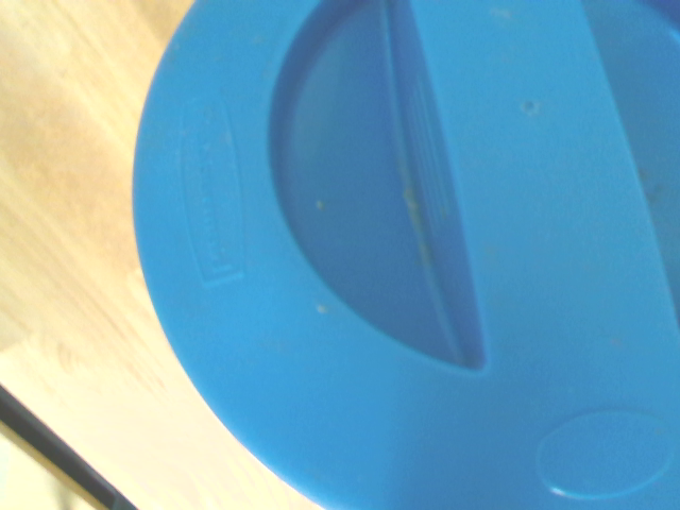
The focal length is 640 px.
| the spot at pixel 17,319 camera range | 35.9 cm |
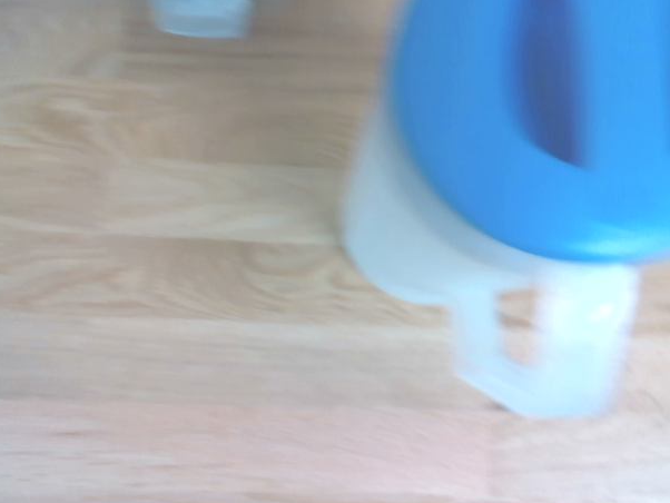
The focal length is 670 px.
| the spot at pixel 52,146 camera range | 42.7 cm |
